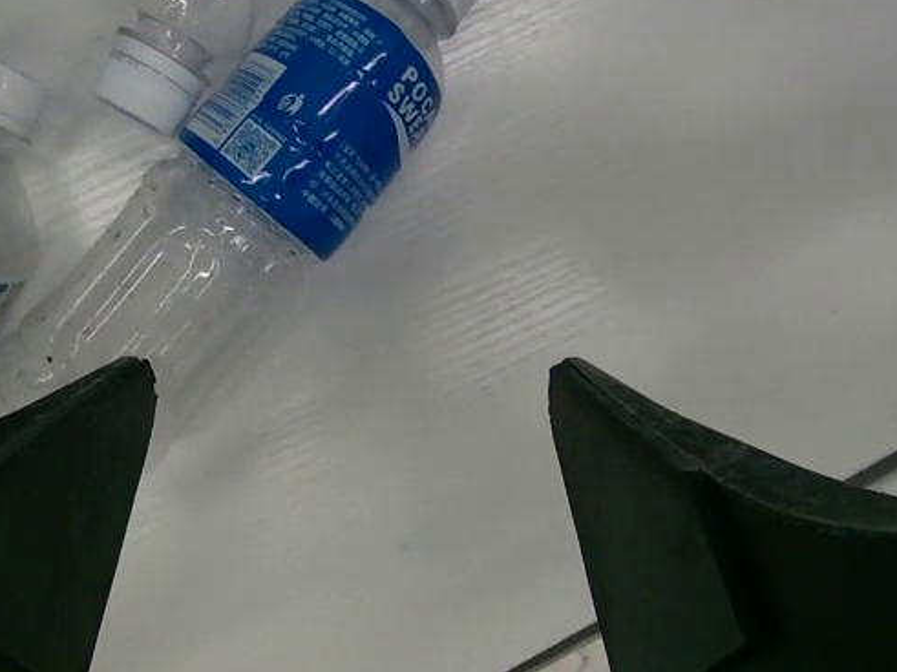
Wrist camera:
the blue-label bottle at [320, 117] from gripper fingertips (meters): 0.094
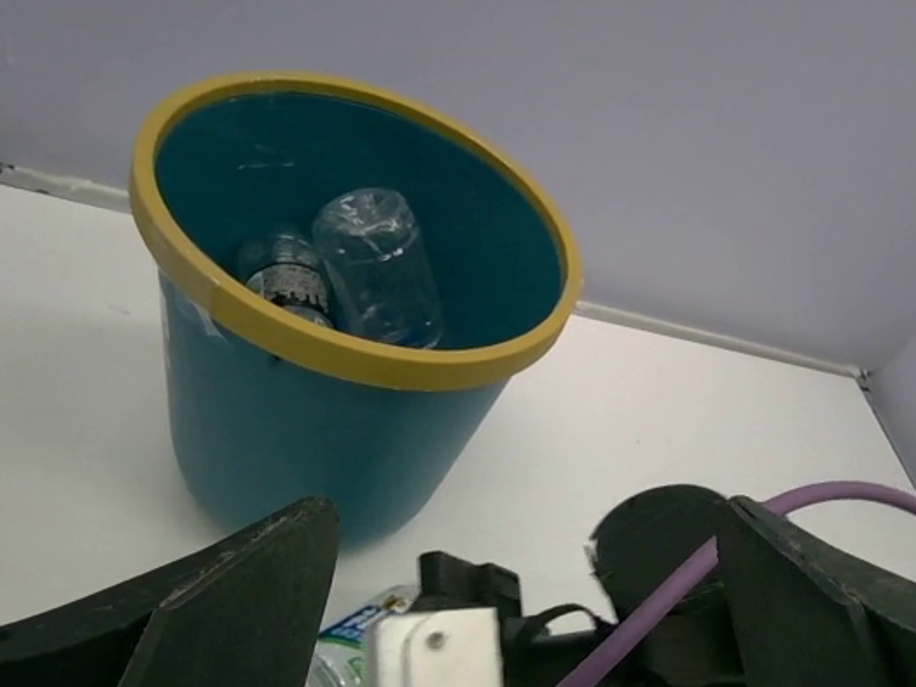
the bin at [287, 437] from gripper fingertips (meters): 0.269
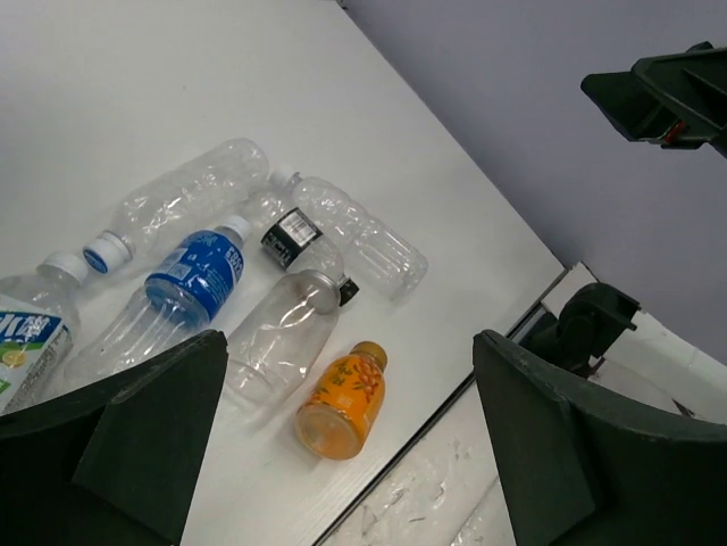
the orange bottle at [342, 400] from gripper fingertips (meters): 0.237
